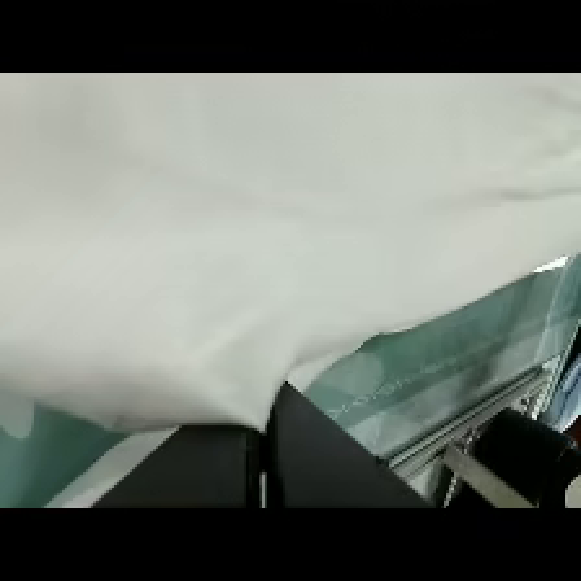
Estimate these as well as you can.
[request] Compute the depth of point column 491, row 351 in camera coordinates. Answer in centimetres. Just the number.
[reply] 59.4
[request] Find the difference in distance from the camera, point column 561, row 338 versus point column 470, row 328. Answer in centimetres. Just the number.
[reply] 23.1
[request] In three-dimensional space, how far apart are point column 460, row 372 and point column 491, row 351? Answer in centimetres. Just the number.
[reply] 5.8
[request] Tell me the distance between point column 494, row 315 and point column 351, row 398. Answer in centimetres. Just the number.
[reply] 21.2
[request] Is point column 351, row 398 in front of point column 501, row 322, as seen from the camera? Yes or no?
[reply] Yes.
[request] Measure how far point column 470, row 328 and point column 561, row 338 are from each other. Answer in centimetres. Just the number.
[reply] 29.8
